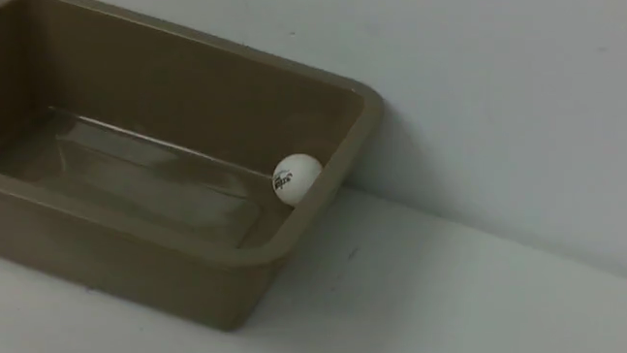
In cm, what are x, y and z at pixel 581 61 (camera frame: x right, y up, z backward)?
(14.5, 6.2, -47.2)

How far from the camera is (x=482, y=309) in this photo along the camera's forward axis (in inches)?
19.10

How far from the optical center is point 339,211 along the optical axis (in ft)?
1.791

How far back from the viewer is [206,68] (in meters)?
0.545

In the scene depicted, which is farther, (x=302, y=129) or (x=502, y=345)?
(x=302, y=129)

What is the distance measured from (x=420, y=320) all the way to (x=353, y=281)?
46 millimetres

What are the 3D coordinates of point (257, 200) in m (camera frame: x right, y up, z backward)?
(-0.035, -0.015, -0.551)

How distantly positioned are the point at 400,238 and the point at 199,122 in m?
0.150

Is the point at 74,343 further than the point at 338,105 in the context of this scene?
No

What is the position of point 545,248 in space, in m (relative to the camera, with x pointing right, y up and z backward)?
(0.144, -0.045, -0.537)

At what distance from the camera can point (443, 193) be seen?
56.4 cm

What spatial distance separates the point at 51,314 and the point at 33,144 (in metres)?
0.151

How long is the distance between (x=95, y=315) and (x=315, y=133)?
0.549ft

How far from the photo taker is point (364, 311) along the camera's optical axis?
481mm

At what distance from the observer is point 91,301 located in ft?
1.583

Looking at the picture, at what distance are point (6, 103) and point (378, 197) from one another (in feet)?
0.799

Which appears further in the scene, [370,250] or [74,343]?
[370,250]

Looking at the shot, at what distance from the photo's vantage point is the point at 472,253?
0.521 m

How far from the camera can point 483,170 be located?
0.542 metres

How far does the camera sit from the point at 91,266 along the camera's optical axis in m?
0.464

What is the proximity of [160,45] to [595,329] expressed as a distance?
0.307 metres
